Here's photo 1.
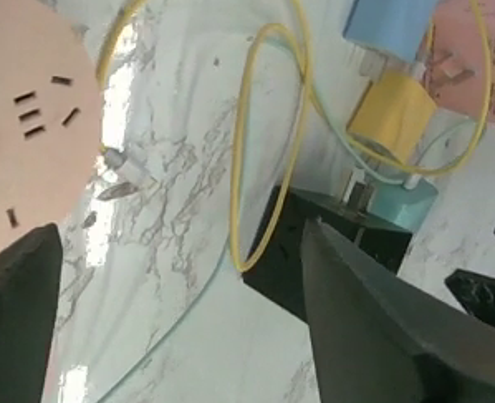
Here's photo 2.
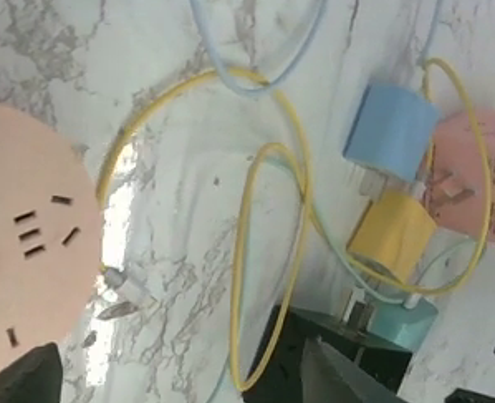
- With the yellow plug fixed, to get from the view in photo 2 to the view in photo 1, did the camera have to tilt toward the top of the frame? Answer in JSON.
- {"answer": "no"}
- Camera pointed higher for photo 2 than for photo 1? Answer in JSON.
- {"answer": "yes"}
